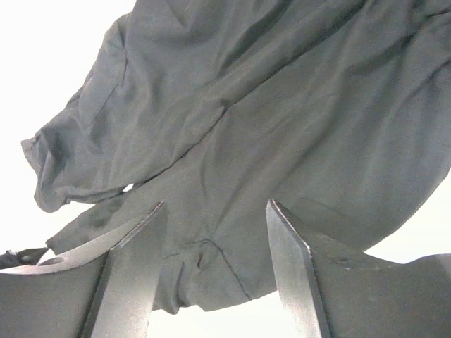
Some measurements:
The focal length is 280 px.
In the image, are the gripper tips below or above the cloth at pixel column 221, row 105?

Below.

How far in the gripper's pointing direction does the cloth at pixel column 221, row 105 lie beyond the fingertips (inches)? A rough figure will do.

Approx. 6 in.

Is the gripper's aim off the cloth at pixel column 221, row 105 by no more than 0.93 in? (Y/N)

N.

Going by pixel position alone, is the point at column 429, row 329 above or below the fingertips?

Below.

